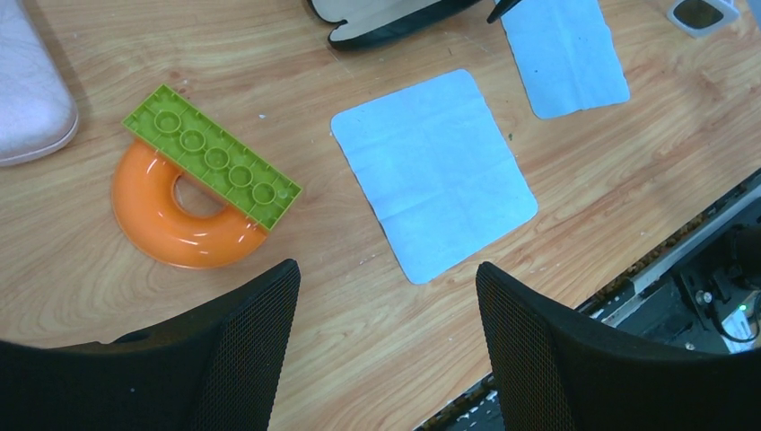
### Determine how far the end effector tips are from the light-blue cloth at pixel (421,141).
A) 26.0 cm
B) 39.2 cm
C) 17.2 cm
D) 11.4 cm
C) 17.2 cm

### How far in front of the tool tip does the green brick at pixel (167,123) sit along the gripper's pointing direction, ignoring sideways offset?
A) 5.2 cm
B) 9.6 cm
B) 9.6 cm

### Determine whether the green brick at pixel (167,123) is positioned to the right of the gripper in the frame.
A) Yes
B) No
B) No

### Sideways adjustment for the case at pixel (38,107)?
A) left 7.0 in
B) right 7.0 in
A) left 7.0 in

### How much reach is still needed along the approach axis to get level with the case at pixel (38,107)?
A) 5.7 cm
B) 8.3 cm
B) 8.3 cm

